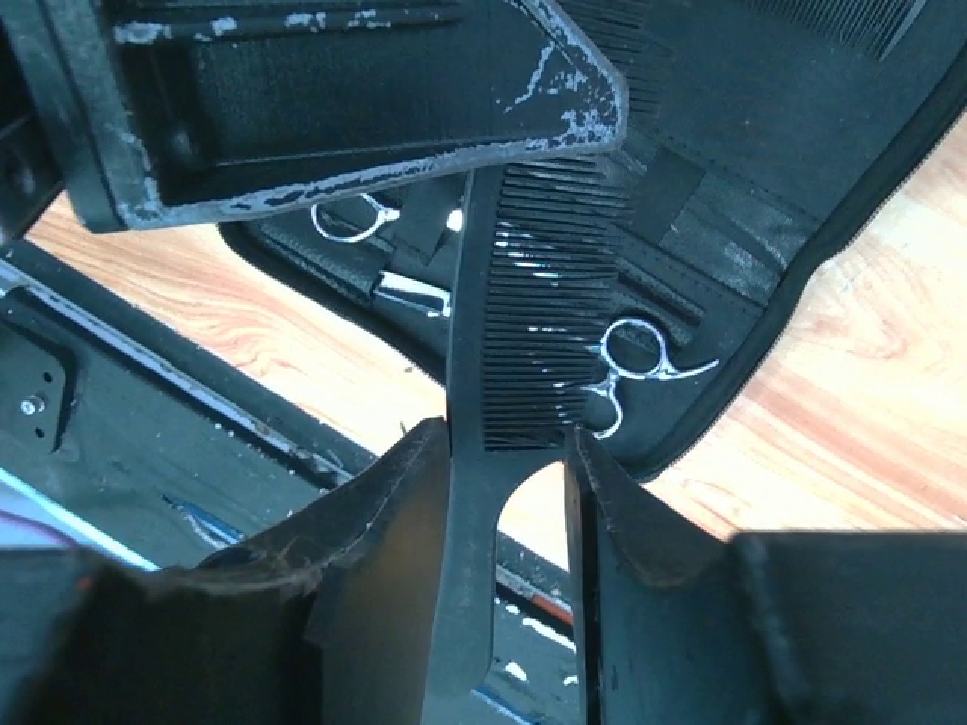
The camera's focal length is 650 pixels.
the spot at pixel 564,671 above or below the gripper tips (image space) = Below
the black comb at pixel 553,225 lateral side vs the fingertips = Right
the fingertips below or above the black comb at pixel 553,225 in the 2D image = Below
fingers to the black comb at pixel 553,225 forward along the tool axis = 4.3 in
